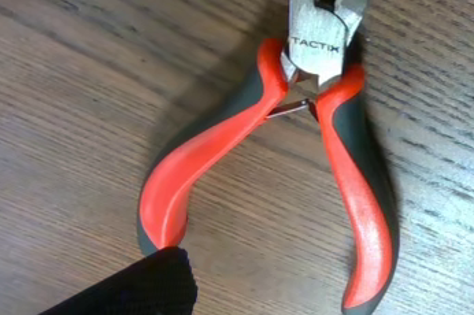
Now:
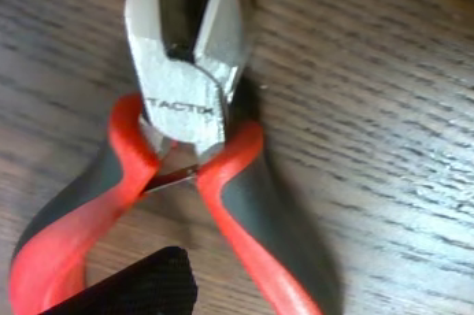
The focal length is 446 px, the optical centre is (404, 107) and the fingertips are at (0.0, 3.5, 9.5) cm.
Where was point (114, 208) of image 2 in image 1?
[245, 126]
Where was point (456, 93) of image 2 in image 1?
out of view
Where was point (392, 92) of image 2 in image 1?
[464, 49]
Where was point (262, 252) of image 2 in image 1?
[354, 168]
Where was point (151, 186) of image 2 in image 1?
[273, 112]
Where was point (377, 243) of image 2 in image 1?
[434, 179]
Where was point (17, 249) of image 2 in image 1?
[149, 170]
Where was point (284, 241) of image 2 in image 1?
[368, 163]
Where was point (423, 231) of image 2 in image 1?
[473, 169]
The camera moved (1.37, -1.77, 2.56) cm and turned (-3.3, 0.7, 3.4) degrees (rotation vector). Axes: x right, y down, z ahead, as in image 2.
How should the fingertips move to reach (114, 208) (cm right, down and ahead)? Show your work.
Same point in image 1: (245, 126)
Lens distortion: small
With the camera's turn undone = (245, 126) rotated by (3.3, -0.7, -3.4) degrees = (240, 110)
Disparity in x = 240 - 114 = 126 px
Pixels from centre = 240 - 404 = -164 px
Depth = (focal length · move right - pixels from centre · move ahead) / disparity = (446 · 1.37 - (-164) · 2.56) / 126 = (611.02 - (-419.84)) / 126 = 1030.86 / 126 = 8.2 cm
Right of the camera = (x - centre x) · depth / focal length = (114 - 404) · 8.2 / 446 = -5.3 cm
Down from the camera = (y - centre y) · depth / focal length = (208 - 107) · 8.2 / 446 = 1.9 cm
Offset = (right, down, depth) - fingertips = (-5.3, 1.9, 8.2) - (0.0, 3.5, 9.5) = (-5.3, -1.6, -1.3) cm
Between the fingers? no
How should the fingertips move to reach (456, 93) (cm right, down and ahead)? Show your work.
Same point in image 1: out of view, so can't triangulate
Depth by eye ≈ 7.7 cm
Right of the camera = (x - centre x) · depth / focal length = (456 - 404) · 7.7 / 446 = 0.9 cm
Down from the camera = (y - centre y) · depth / focal length = (93 - 107) · 7.7 / 446 = -0.2 cm
Offset = (right, down, depth) - fingertips = (0.9, -0.2, 7.7) - (0.0, 3.5, 9.5) = (0.9, -3.7, -1.8) cm
Between the fingers? no
